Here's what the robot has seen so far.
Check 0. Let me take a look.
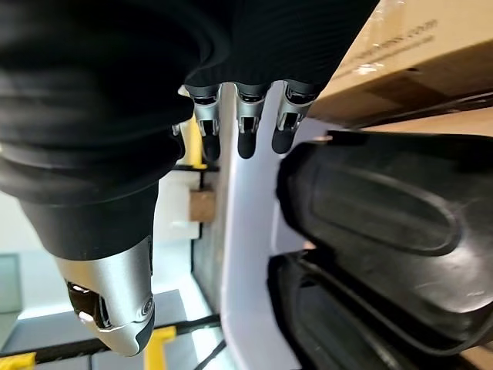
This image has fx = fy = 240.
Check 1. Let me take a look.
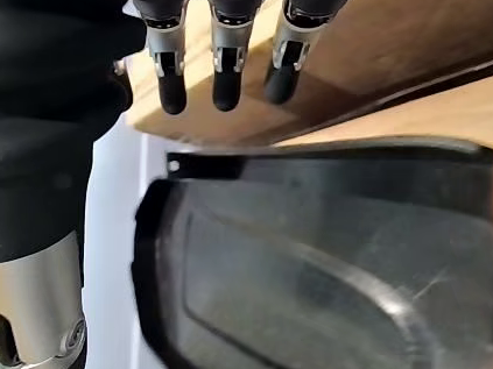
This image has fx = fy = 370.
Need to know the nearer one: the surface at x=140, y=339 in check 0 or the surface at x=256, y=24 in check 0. the surface at x=256, y=24 in check 0
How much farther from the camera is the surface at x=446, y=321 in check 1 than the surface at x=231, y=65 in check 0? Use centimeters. 8.5 cm
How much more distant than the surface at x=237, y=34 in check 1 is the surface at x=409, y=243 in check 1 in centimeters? 3.4 cm
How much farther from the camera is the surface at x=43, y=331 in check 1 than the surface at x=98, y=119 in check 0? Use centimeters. 3.2 cm
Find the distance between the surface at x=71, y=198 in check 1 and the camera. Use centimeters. 6.4 cm
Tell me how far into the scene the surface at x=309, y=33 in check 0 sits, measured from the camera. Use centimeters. 6.7 cm
